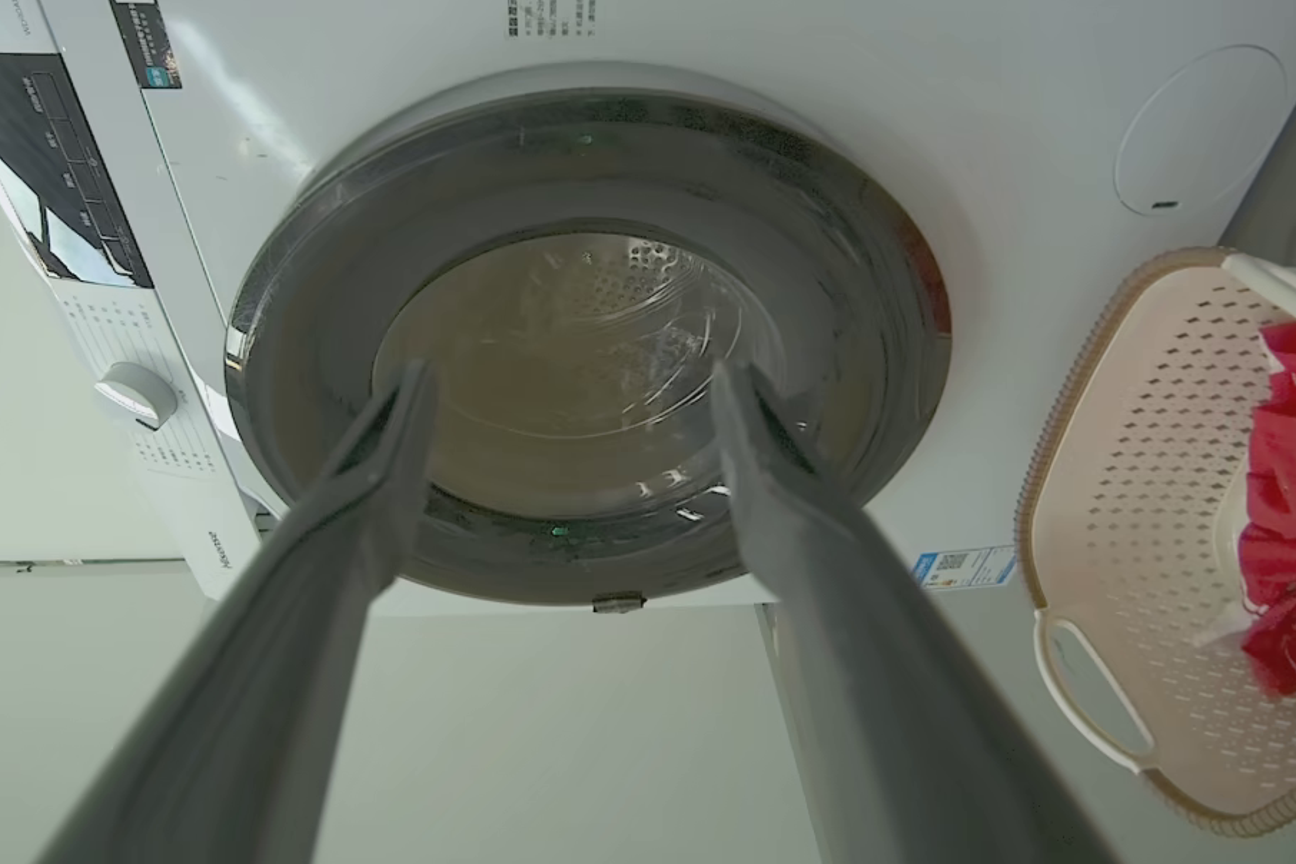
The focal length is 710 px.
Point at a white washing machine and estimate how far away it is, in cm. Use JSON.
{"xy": [580, 132], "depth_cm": 35.0}
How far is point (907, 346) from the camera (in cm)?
45.2
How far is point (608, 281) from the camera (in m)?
0.538
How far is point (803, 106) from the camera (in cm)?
40.7
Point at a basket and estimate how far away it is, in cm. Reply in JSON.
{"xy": [1133, 497], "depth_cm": 51.4}
